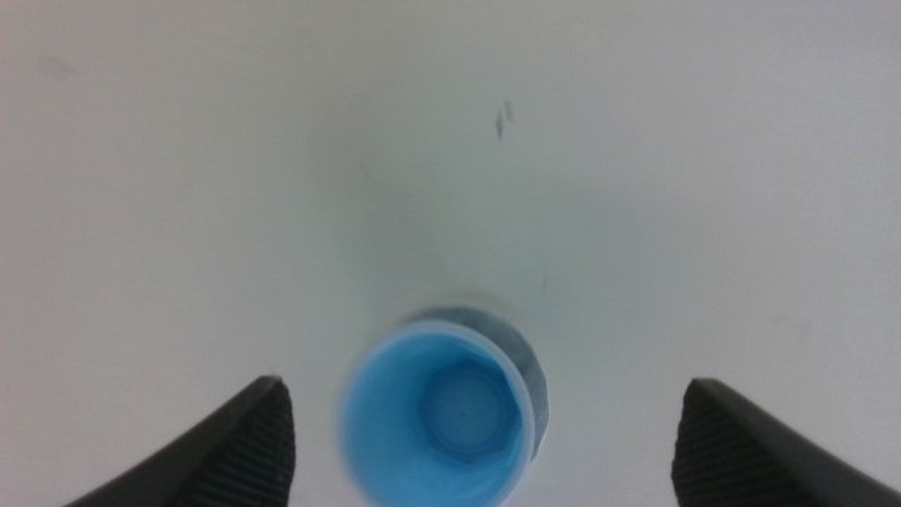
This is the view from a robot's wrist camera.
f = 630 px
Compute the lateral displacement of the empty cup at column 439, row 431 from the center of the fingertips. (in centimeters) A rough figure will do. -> left: 1 cm
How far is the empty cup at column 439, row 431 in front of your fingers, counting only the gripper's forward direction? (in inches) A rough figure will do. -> 6 in
